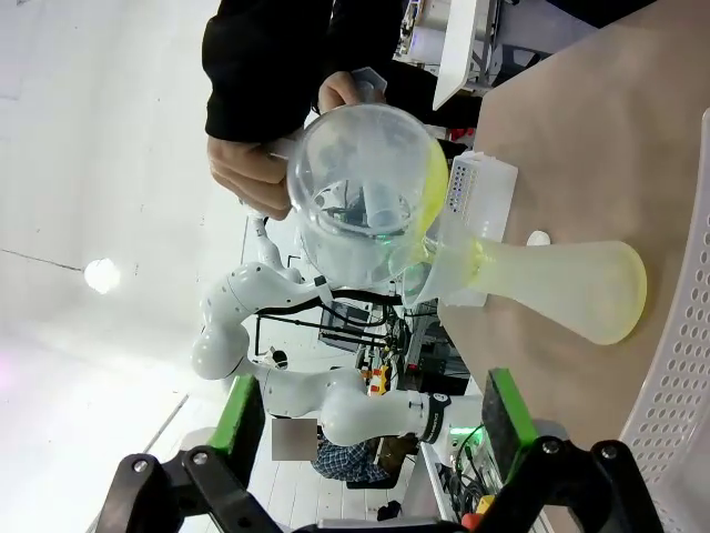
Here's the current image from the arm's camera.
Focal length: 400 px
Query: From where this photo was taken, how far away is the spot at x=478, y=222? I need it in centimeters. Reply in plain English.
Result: The distance between the lens and the spot at x=478, y=222 is 68.8 centimeters.
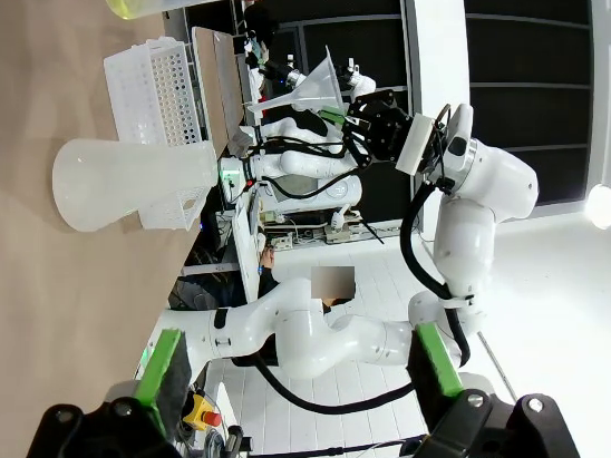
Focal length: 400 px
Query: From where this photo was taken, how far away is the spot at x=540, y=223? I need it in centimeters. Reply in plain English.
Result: The distance between the lens and the spot at x=540, y=223 is 485.3 centimeters.
